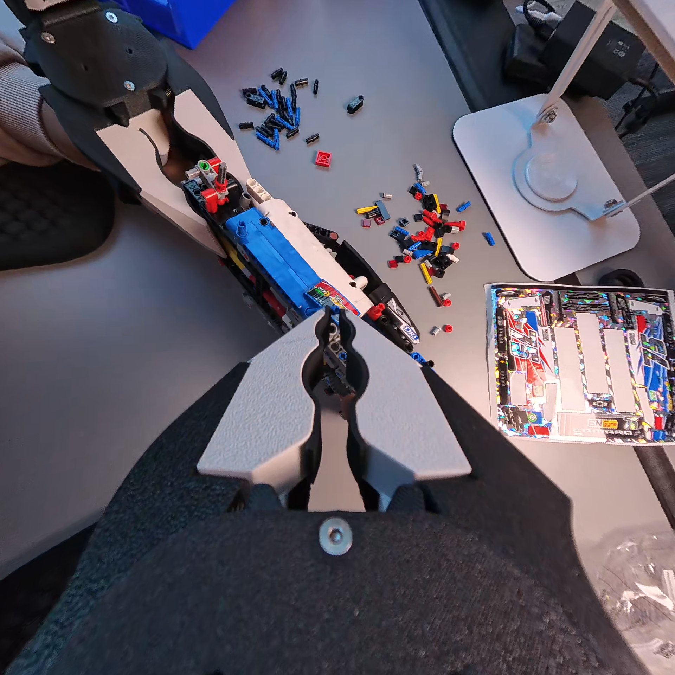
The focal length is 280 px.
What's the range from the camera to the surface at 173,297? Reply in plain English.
The depth is 28.3 cm.
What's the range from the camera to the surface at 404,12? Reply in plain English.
The depth is 37.3 cm.
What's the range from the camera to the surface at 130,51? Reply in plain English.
The depth is 18.6 cm.
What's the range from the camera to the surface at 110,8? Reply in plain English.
The depth is 18.1 cm.
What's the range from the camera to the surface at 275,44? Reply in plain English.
The depth is 34.7 cm.
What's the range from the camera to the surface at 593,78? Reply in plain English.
The depth is 33.4 cm.
